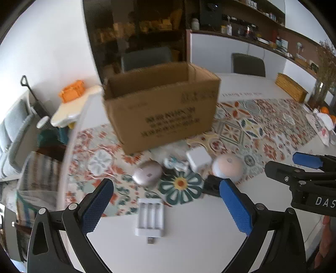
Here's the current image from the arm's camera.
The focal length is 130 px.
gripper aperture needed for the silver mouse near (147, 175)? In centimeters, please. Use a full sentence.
Width-wise, the silver mouse near (147, 175) comes in at 4.9 centimeters.

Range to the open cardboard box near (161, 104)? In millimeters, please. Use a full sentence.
In camera coordinates, the open cardboard box near (161, 104) has a depth of 225 millimeters.

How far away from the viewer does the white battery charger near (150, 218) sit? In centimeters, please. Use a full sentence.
Relative to the camera, the white battery charger near (150, 218) sits at a depth of 20.6 centimeters.

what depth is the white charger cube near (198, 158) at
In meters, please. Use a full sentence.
The white charger cube near (198, 158) is at a depth of 0.257 meters.

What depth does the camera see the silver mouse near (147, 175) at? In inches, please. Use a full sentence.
The silver mouse near (147, 175) appears at a camera distance of 9.5 inches.

